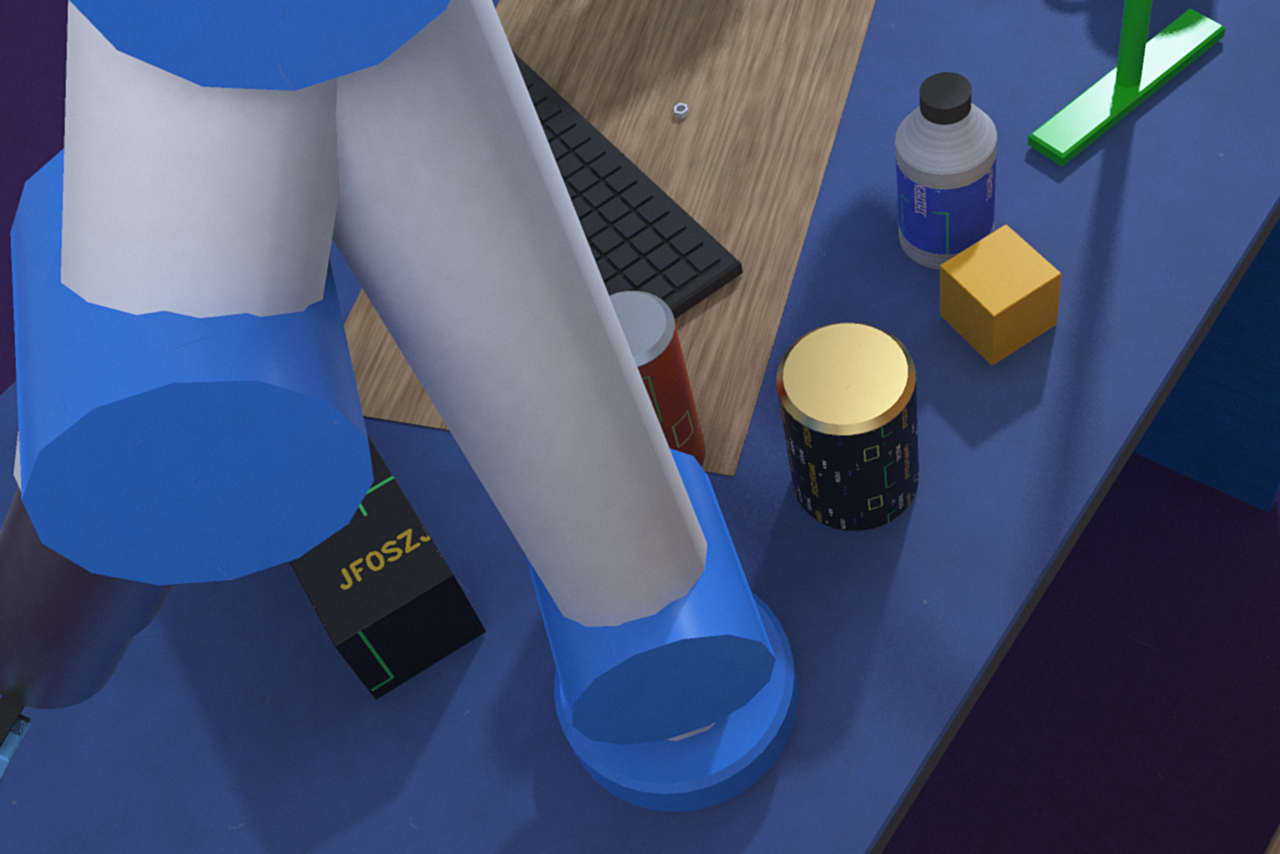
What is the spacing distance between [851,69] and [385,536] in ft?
1.620

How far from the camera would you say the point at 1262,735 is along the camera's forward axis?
5.178ft

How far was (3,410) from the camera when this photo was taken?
1041 mm

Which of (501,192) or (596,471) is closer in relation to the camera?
(501,192)

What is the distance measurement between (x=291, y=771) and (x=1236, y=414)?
1150 millimetres

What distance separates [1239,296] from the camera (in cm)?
147.6

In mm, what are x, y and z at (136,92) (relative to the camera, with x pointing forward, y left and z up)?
(380, 126, 84)

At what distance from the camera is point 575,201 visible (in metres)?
1.033

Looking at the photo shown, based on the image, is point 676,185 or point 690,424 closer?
point 690,424

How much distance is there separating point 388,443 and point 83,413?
1.852 ft

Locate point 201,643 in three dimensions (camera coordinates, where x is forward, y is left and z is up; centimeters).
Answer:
(91.0, 26.4, -13.0)

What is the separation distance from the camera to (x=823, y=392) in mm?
801

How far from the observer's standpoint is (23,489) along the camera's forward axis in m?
0.424

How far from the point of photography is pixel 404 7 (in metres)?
0.367

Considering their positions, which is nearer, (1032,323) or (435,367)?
(435,367)

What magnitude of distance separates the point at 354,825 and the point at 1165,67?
711mm

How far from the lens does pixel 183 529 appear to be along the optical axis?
1.493ft
